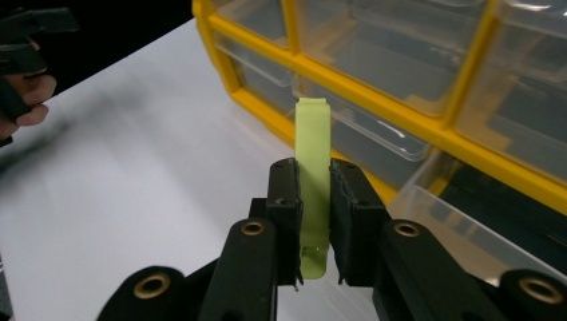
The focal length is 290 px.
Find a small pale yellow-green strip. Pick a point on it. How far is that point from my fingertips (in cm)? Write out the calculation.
Where the fingertips would meet: at (306, 177), depth ~ 11.2 cm
Small pale yellow-green strip: at (312, 107), depth ~ 8.7 cm
Ahead = object depth - fingertip depth = 8.7 - 11.2 = -2.5 cm
Right of the fingertips ~ 0.0 cm
Down from the fingertips ~ -2.2 cm
Distance = sqrt(ahead**2 + right**2 + down**2) = sqrt((-2.5)**2 + 0.0**2 + (-2.2)**2) = 3.3 cm
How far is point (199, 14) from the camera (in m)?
0.284
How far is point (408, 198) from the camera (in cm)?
17.5
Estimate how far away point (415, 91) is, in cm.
16.3
